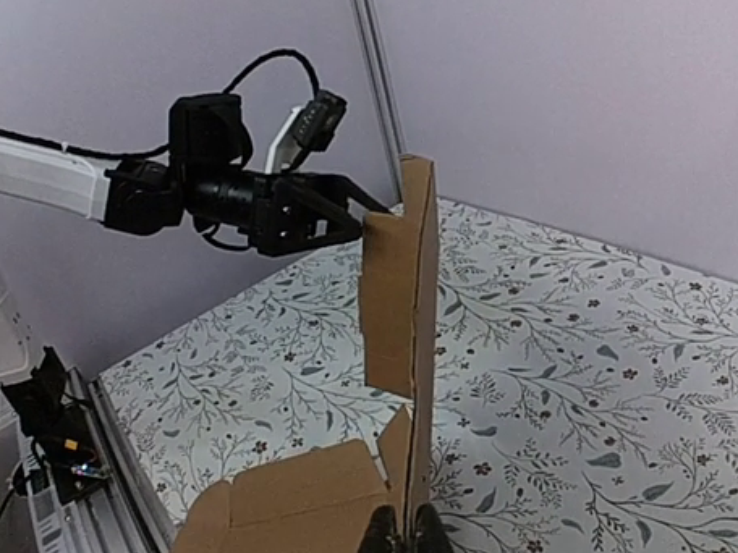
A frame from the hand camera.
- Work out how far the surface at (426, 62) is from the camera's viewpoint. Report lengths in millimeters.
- About 921 millimeters.
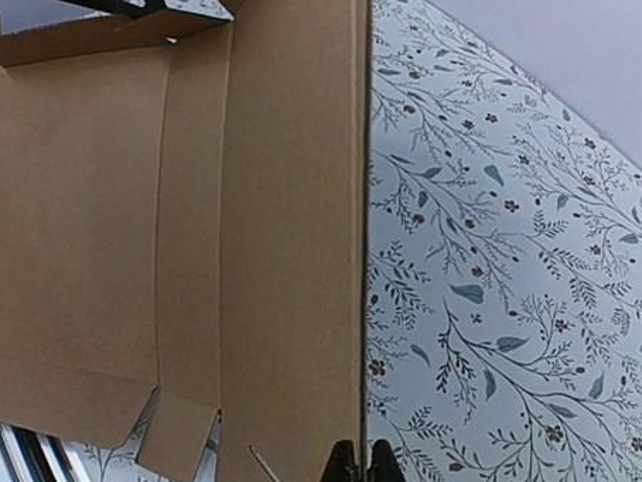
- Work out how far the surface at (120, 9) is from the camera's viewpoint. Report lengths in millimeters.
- About 282 millimeters.
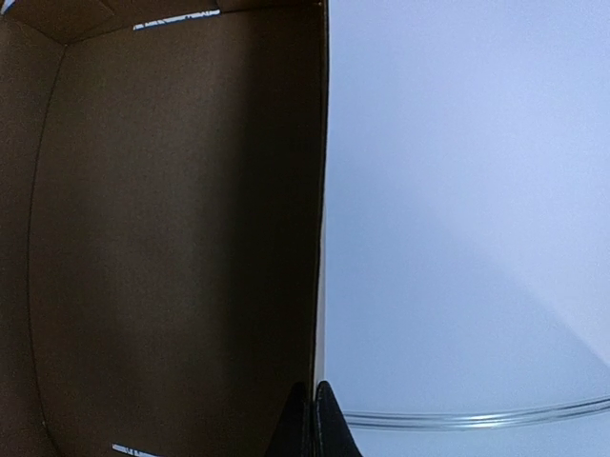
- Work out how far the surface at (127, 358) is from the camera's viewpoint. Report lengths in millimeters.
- About 149 millimeters.
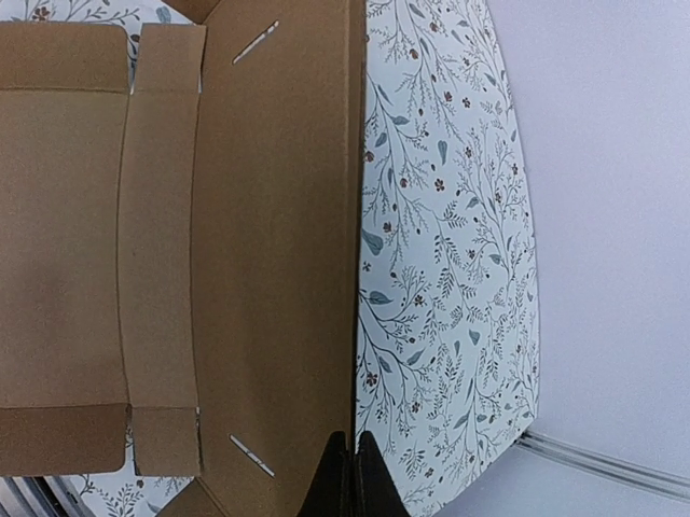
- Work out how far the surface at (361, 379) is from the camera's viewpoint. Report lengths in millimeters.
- About 381 millimeters.
